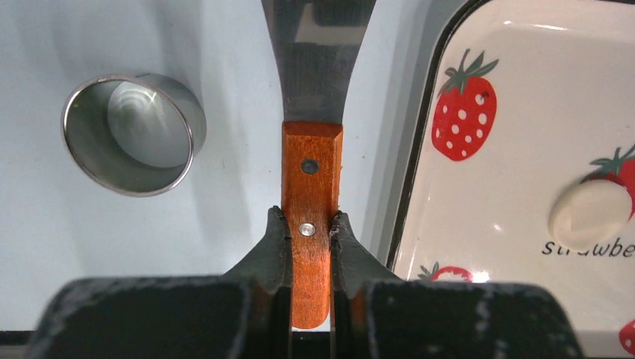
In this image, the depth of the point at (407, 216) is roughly 0.217 metres.
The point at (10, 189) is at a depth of 0.194 metres.
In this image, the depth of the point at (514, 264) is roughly 0.241 metres.
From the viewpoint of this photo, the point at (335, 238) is 0.109 metres away.
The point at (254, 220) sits 0.214 metres from the camera.
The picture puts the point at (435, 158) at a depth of 0.203 metres.
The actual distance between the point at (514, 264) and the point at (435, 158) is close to 0.114 metres.
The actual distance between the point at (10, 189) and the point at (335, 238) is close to 0.212 metres.
